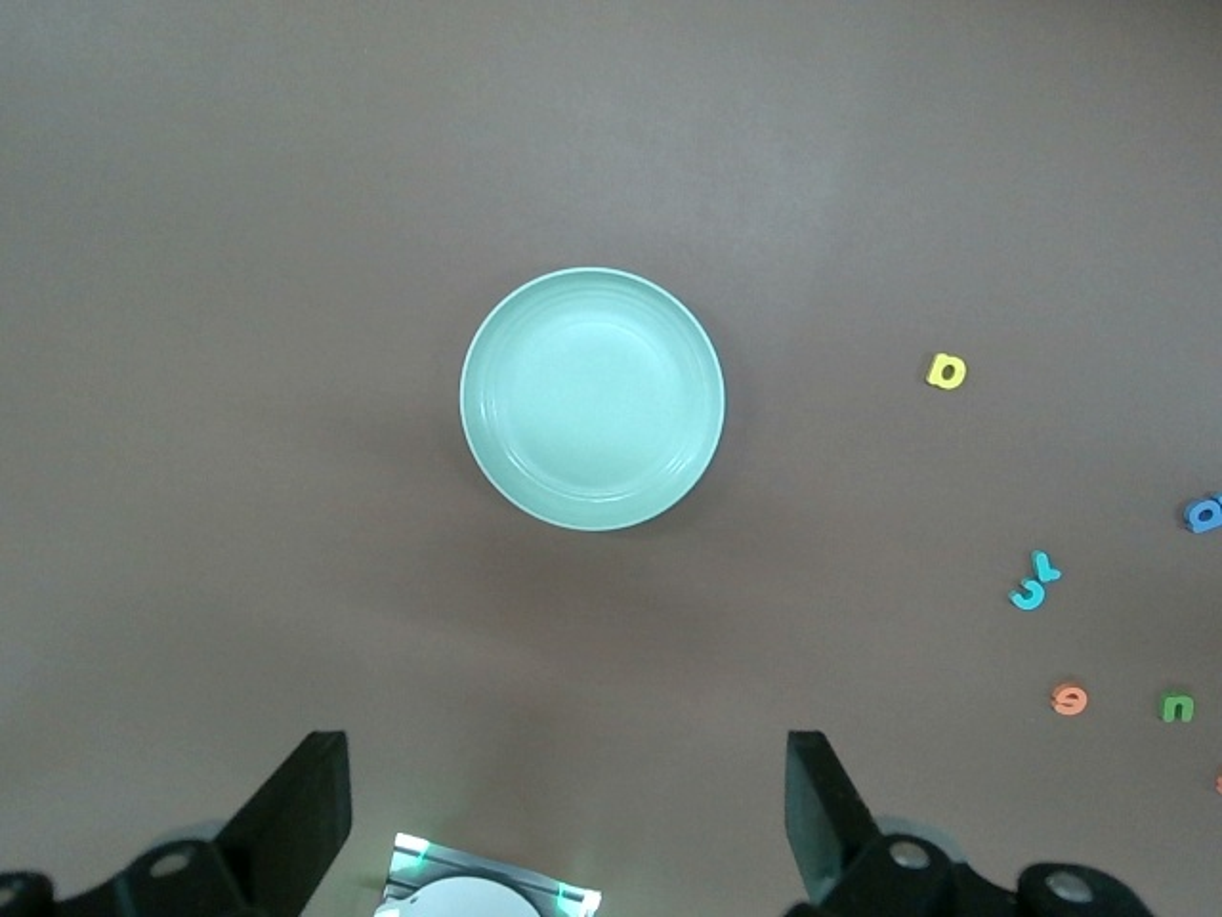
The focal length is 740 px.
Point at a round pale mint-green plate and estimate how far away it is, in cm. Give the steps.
Position in the image: (592, 396)
Opposite edges: (498, 305), (684, 492)
Apparent span = sqrt((684 - 498)**2 + (492 - 305)**2) = 264 px
Physical span ~ 19.6 cm
Depth = focal length * physical span / apparent span = 740 * 19.6 / 264 = 54.9 cm
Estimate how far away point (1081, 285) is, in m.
0.540
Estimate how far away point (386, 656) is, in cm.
63.6
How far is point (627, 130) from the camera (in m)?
0.531
